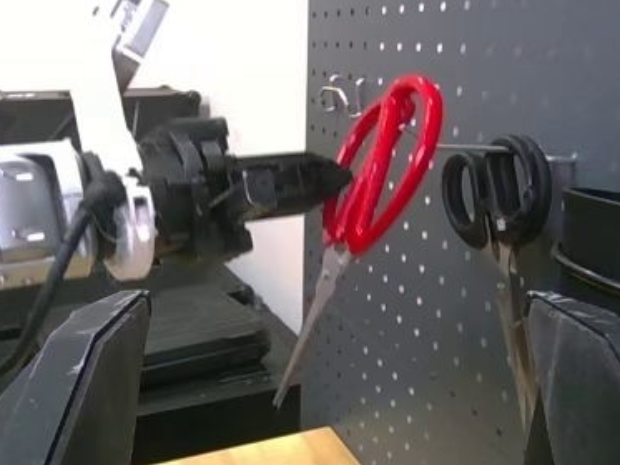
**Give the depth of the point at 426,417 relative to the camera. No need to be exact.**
46 centimeters

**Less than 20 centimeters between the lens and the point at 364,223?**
no

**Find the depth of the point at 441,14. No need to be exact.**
41 centimeters

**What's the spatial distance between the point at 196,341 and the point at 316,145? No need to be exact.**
42 centimeters

